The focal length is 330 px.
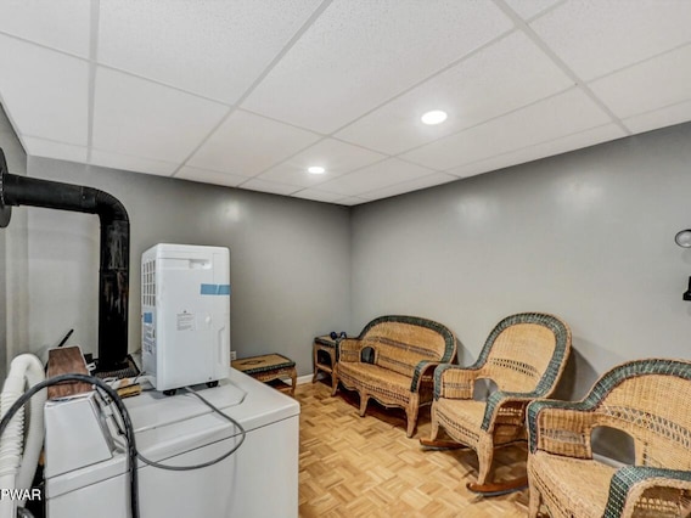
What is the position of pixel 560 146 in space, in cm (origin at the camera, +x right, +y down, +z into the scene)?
(154, -81, 239)

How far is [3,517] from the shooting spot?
830 mm

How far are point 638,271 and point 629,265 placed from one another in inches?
2.4

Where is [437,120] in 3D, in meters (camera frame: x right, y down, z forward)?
(0.54, -0.81, 1.94)

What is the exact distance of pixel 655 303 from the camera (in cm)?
218

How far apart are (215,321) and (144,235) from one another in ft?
6.40

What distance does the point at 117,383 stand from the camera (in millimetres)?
1505

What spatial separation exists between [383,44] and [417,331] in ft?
9.17

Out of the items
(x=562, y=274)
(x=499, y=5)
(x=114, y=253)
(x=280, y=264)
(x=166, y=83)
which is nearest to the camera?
(x=499, y=5)

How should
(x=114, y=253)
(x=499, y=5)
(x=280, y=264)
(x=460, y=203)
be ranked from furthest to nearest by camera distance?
1. (x=280, y=264)
2. (x=460, y=203)
3. (x=114, y=253)
4. (x=499, y=5)

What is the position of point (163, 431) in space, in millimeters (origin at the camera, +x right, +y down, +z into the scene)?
(-633, 598, 1133)

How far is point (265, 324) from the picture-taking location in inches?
149

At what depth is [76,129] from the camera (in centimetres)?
203

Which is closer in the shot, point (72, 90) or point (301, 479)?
point (72, 90)

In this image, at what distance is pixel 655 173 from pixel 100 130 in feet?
11.7

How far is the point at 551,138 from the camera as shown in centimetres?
222

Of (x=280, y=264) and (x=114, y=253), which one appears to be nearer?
(x=114, y=253)

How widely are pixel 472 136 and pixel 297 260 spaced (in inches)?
98.9

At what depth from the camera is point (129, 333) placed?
9.52ft

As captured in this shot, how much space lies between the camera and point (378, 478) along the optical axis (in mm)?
2252

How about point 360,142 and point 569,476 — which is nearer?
point 569,476

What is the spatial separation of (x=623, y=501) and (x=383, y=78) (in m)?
2.02

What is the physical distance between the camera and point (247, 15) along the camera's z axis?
3.71 ft
